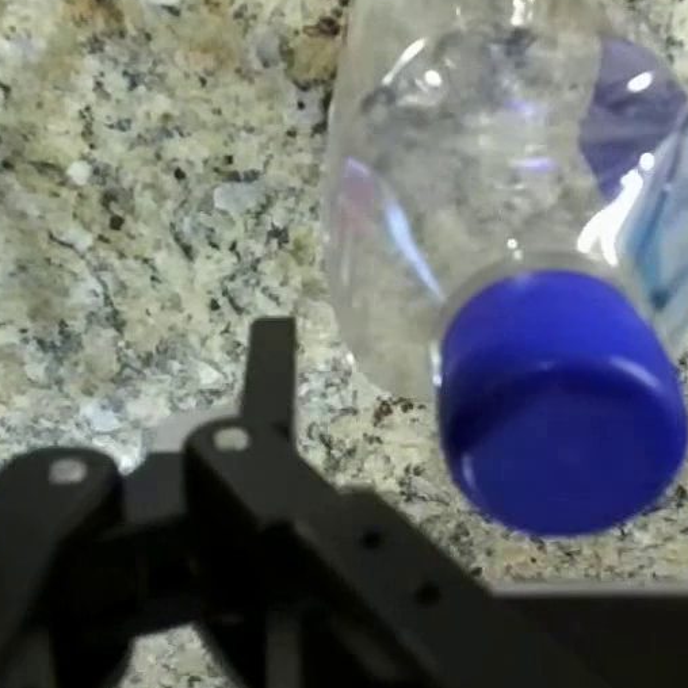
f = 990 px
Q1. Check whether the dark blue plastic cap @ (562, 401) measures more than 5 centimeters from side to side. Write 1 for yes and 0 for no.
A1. 0

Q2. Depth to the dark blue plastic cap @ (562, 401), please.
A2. Close to 11.4 centimeters.

